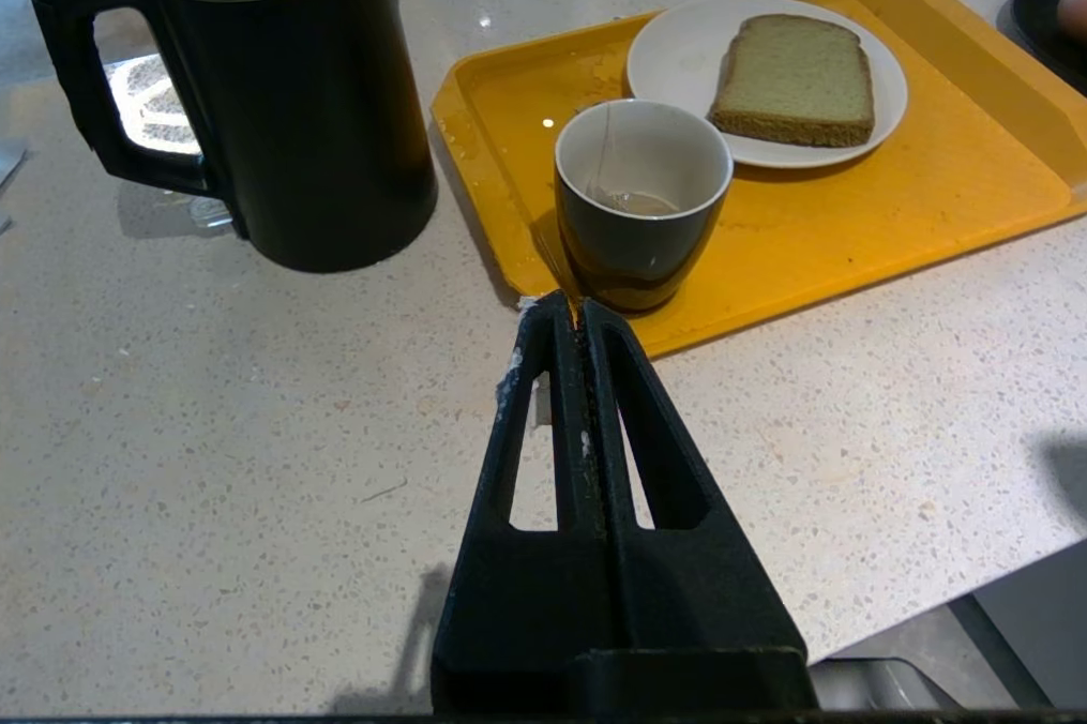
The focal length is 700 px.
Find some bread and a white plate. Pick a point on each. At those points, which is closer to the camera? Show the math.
Bread: at (796, 99), depth ≈ 49.0 cm
White plate: at (682, 42), depth ≈ 54.5 cm
Depths: 49.0 < 54.5
Closer to the camera: bread
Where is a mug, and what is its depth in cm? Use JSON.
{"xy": [644, 160], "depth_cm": 39.9}
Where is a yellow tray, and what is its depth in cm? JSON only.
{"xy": [986, 168], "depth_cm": 48.3}
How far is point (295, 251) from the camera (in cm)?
42.5
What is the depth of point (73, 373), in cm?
40.0
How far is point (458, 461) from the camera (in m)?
0.369
